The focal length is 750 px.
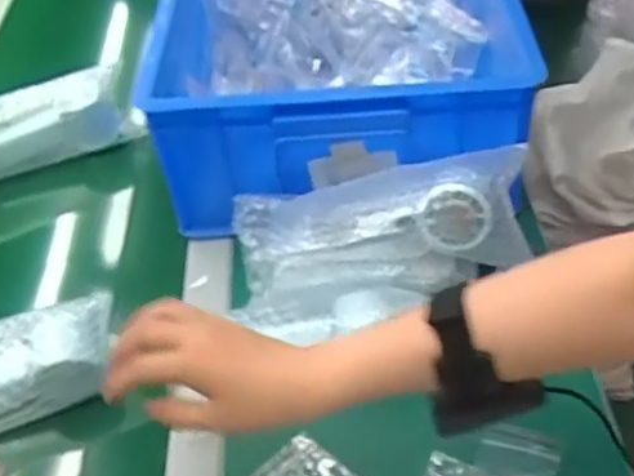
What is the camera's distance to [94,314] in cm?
60.0

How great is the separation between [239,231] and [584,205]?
0.753 m

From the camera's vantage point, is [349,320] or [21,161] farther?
[21,161]

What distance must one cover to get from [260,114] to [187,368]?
251 mm

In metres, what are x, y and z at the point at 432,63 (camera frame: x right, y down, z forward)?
(0.128, -0.193, 0.826)

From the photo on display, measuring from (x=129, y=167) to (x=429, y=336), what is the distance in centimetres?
57.5

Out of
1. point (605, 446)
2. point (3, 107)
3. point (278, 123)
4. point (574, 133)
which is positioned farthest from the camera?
point (574, 133)

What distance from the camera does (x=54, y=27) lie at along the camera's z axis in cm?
151.5

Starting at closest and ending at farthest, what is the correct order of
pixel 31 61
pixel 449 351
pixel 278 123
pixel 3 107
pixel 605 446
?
pixel 449 351 → pixel 605 446 → pixel 278 123 → pixel 3 107 → pixel 31 61

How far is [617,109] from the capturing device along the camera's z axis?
130.4 cm

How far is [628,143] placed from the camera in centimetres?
133.9

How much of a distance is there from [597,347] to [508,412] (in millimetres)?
85

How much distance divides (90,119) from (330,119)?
0.322 m

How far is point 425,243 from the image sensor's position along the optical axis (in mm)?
592

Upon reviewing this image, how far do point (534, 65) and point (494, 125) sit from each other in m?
0.069

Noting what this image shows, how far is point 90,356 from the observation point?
0.596 metres

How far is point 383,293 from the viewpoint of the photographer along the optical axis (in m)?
0.587

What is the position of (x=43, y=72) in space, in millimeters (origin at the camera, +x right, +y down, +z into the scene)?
(-552, -333, 1534)

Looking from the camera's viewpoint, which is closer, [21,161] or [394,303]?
[394,303]

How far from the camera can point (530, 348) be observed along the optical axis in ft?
1.349

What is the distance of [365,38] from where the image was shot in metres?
0.863

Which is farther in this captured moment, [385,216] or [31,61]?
[31,61]

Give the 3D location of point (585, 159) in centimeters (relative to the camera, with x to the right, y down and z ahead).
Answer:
(45.8, -13.4, 126.1)
